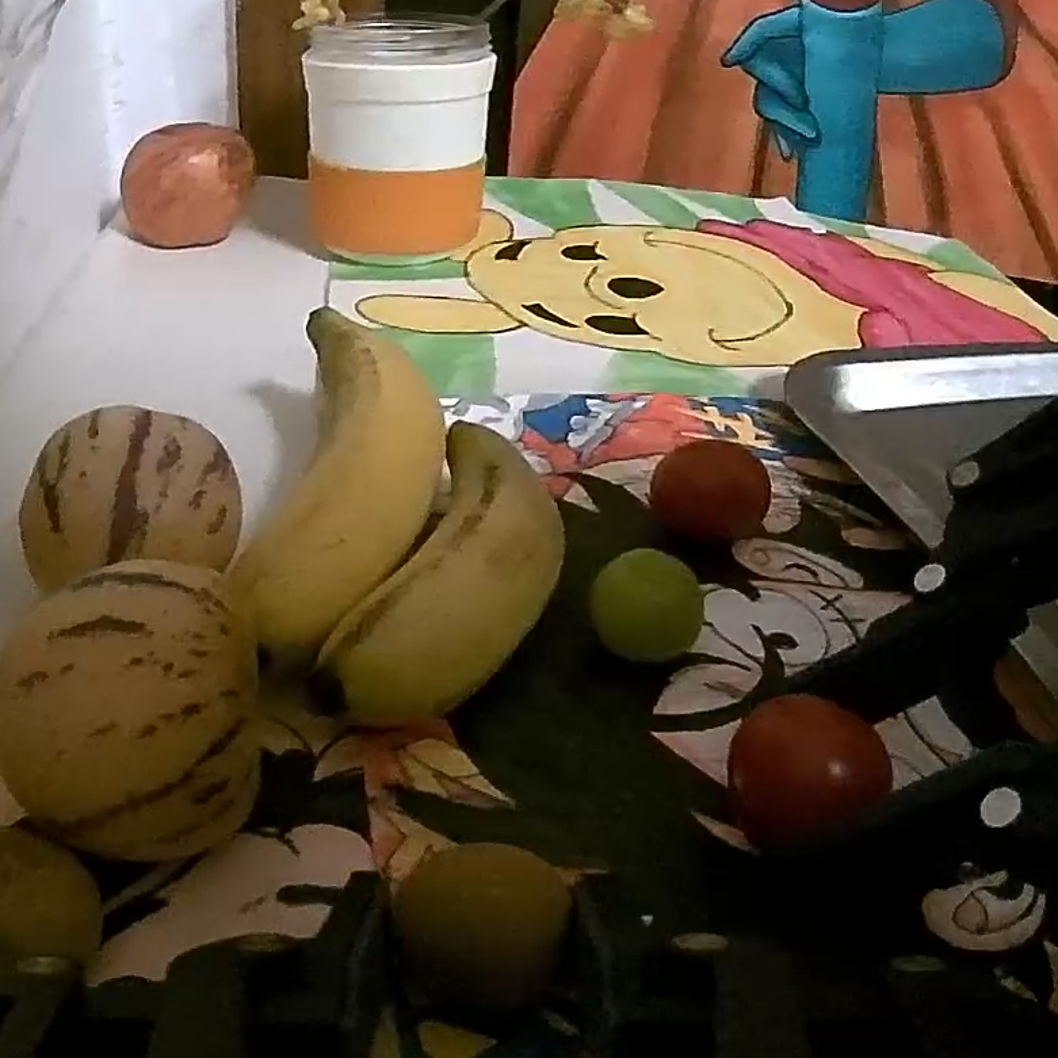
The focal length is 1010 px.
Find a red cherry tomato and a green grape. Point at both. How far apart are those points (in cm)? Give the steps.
Red cherry tomato: at (810, 762), depth ≈ 17.5 cm
Green grape: at (645, 596), depth ≈ 21.9 cm
Gap in the image plane ≈ 4.0 cm
Depth gap = 21.9 - 17.5 = 4.4 cm
Straight-line distance = sqrt(gap in the image plane^2 + depth gap^2) = sqrt(4.0^2 + 4.4^2) = 5.9 cm
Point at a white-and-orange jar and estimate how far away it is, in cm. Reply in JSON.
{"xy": [397, 95], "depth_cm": 36.7}
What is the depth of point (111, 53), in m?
0.423
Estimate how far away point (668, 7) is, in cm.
62.1
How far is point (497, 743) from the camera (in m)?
0.207
